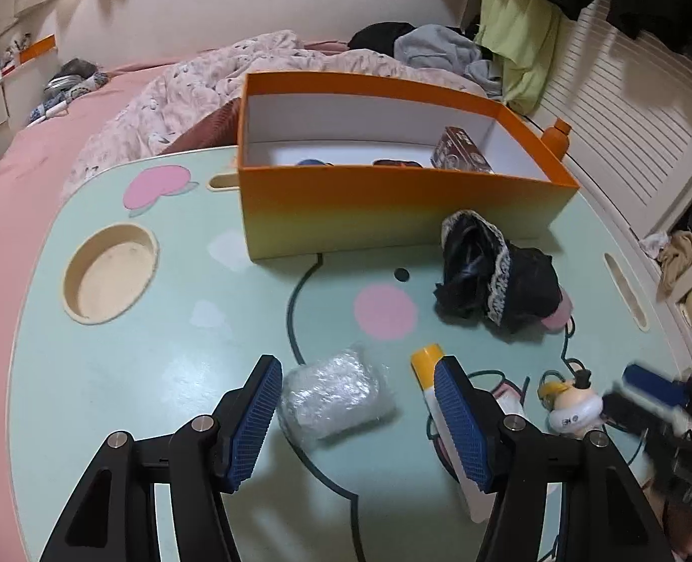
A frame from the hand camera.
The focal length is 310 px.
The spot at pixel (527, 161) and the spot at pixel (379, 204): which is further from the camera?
the spot at pixel (527, 161)
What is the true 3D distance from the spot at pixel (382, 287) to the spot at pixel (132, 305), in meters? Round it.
0.15 m
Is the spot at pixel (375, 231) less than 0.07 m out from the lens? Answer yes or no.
no
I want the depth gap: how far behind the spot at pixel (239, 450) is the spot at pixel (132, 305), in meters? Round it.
0.08 m
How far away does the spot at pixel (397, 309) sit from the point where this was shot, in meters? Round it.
0.18 m
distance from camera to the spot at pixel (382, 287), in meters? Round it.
0.18 m
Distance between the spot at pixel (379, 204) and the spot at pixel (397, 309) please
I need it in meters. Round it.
0.06 m
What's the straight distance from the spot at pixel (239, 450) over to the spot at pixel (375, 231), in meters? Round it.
0.14 m
